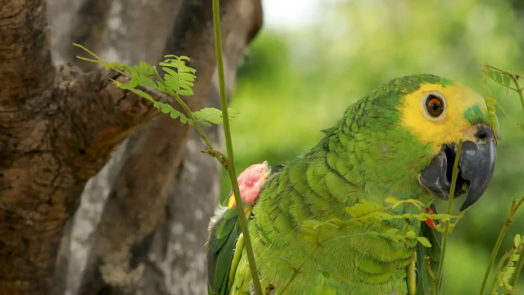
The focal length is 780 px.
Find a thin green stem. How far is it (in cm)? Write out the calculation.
Pixel: (498, 247)
Edges: (480, 294), (514, 201)
Span in pixels = √((514 - 480)² + (294 - 201)²) = 99 px
Actual span ≈ 4.8 cm
Depth = focal length · actual span / span in pixels = 780 · 4.8 / 99 = 37.8 cm
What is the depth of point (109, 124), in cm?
48.8
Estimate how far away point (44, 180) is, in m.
0.52
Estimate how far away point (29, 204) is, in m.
0.52
